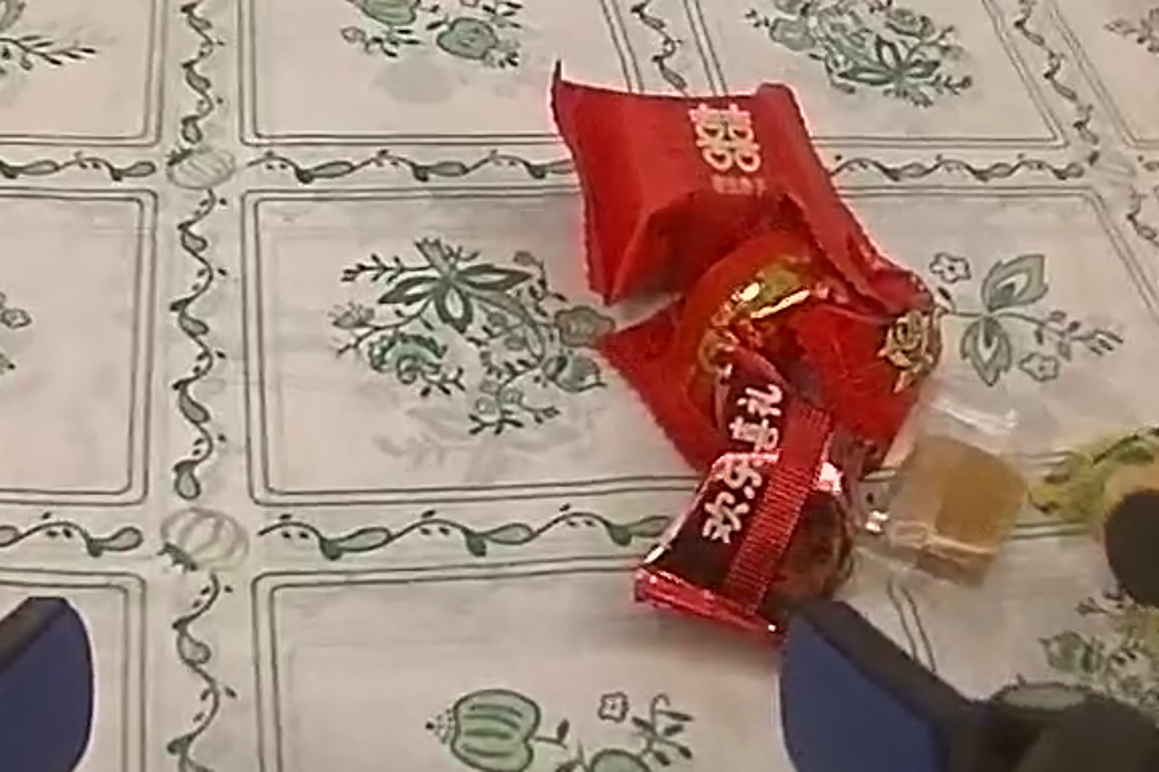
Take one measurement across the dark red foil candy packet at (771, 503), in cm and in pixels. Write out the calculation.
Actual size ≈ 3.7 cm
Edge pixels: (718, 622), (816, 405)
Size in pixels = √((816 − 718)² + (622 − 405)²) = 238 px
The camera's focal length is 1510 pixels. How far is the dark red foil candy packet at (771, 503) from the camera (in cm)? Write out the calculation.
Depth = focal length × actual size / size in pixels = 1510 × 3.7 / 238 = 23.5 cm
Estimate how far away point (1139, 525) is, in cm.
21.6
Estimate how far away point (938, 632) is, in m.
0.227
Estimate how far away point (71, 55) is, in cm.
31.2
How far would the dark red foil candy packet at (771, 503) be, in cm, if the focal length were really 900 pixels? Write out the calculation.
Depth = focal length × actual size / size in pixels = 900 × 3.7 / 238 = 14.0 cm
